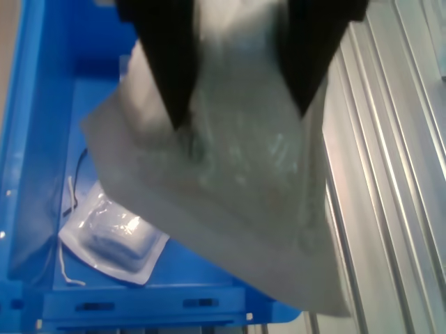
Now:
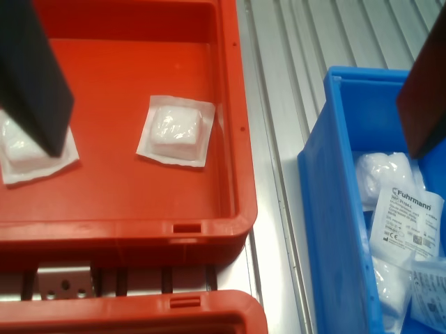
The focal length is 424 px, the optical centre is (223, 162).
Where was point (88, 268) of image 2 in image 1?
out of view
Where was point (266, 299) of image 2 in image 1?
out of view
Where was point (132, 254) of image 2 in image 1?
out of view
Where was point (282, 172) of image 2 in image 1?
hidden
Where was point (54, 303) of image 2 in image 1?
out of view
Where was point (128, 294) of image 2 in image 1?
out of view
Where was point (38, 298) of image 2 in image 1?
out of view
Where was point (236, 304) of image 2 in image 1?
out of view
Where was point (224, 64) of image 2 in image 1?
out of view
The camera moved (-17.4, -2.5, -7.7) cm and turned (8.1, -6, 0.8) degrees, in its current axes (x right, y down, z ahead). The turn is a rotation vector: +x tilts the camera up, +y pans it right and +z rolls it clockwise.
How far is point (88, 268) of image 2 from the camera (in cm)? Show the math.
Same point in image 1: out of view, so can't triangulate
Depth ≈ 34.1 cm
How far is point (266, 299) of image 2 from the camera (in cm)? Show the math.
Same point in image 1: out of view, so can't triangulate
Depth ≈ 38.4 cm
